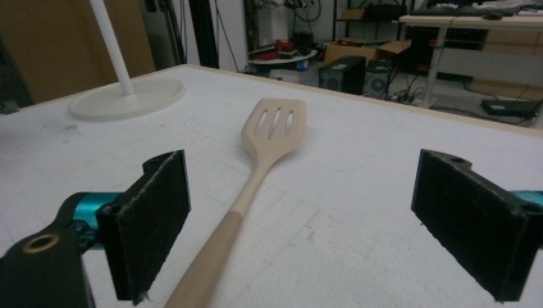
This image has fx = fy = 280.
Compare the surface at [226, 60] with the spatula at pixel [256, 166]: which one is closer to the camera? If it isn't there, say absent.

spatula at pixel [256, 166]

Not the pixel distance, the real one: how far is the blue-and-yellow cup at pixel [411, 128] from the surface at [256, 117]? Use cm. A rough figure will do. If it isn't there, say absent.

absent

